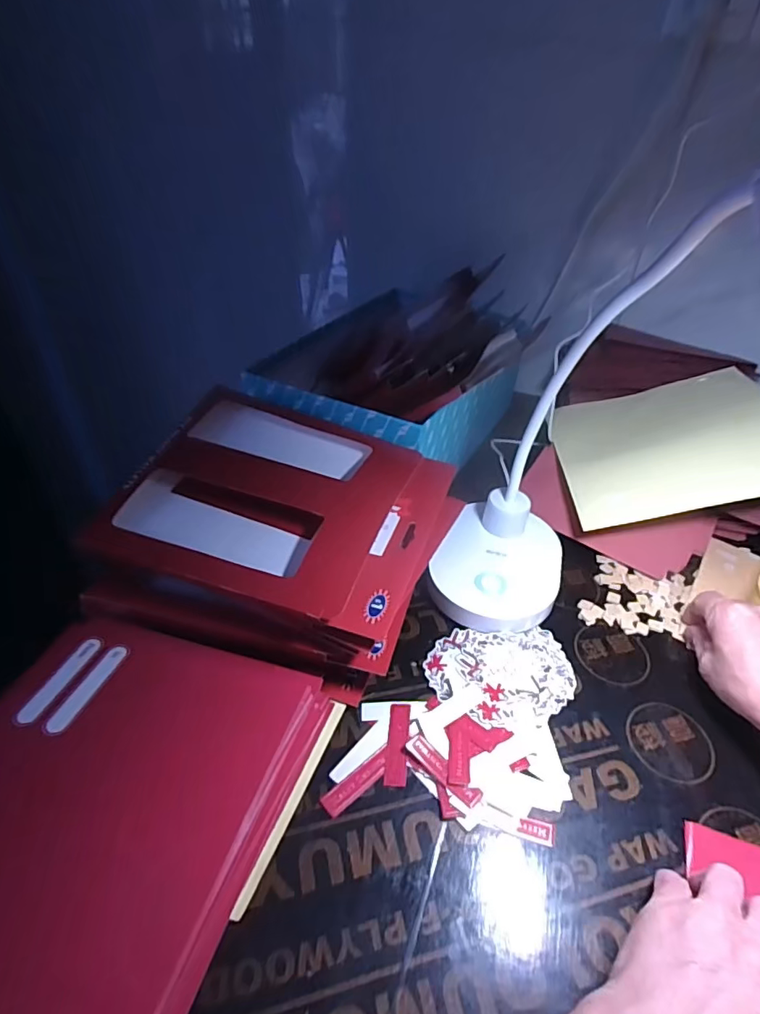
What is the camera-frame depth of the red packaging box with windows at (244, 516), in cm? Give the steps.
Opposite edges: (84, 530), (399, 635)
Real span across the view ≈ 27.1 cm
Apparent span = √((399 − 84)² + (635 − 530)²) = 332 px
Focal length ≈ 530 px
Depth = focal length × real span ÷ apparent span = 530 × 27.1 ÷ 332 = 43.3 cm
